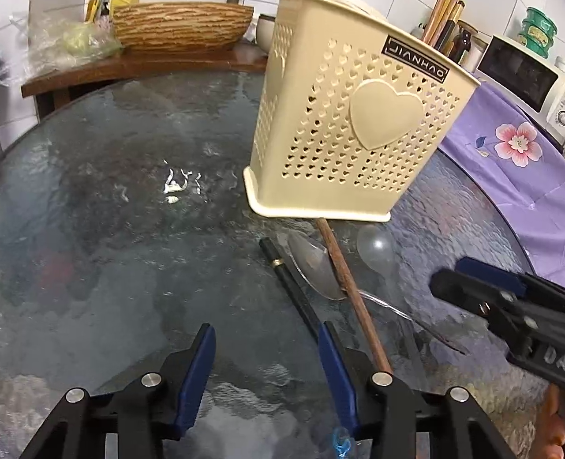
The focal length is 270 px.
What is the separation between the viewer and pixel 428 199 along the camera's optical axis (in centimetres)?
31.0

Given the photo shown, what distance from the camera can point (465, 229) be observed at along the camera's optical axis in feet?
0.96

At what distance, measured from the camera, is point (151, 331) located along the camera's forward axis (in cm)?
12.5

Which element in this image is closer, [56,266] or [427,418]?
[427,418]

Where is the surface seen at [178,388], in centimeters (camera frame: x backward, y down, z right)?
(-6.8, 4.8, -3.2)

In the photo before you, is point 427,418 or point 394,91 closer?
point 427,418

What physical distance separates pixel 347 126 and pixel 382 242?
0.361 feet

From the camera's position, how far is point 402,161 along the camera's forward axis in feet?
0.62

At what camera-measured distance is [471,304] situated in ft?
0.37

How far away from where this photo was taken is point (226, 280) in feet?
0.53

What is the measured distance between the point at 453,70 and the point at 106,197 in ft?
0.87

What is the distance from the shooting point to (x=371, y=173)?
0.633ft

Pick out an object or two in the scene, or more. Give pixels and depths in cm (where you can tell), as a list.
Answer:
- cream holder [349,133]: 16.2 cm
- black chopstick [291,284]: 16.6 cm
- brown chopstick [351,297]: 16.7 cm
- glass table [93,226]

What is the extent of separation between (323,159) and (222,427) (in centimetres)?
17.0

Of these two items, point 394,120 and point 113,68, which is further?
point 113,68

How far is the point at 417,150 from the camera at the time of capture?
7.14 inches

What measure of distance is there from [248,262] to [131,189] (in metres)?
0.12

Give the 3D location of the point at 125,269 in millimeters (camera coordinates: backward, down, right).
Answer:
(-146, 23, -96)
